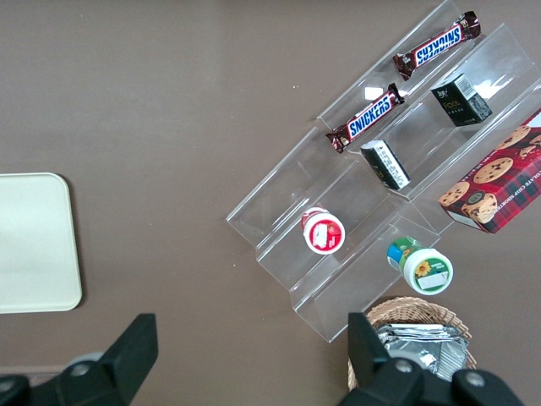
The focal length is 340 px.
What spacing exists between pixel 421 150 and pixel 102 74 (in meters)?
0.558

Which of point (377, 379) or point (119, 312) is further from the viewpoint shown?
point (119, 312)

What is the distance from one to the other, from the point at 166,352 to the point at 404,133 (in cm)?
59.6

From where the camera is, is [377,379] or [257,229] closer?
[377,379]

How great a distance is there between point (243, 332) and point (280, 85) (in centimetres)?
45.4

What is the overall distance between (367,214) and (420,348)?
0.826 ft

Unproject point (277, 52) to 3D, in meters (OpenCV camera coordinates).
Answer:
(0.003, -0.250, 0.566)

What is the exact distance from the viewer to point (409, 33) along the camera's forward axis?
0.568m

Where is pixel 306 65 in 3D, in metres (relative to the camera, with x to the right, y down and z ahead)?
(0.052, -0.230, 0.571)

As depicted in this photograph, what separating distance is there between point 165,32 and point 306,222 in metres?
0.395

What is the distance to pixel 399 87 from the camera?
21.80 inches

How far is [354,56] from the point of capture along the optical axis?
572 millimetres

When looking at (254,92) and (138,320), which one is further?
(254,92)

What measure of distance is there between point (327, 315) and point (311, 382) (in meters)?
0.207

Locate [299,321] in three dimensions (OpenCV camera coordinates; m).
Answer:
(0.045, 0.230, 0.635)

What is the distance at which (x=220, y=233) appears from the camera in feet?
1.984

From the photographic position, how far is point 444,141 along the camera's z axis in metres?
0.579

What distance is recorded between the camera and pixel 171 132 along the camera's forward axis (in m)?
0.579

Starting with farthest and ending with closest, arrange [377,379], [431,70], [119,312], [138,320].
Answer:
[119,312] → [431,70] → [138,320] → [377,379]

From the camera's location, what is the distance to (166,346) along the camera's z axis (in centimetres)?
63.7

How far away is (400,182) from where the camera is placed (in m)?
0.431

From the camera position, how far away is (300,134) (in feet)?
1.923

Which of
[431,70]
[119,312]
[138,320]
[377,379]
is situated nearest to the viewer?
[377,379]
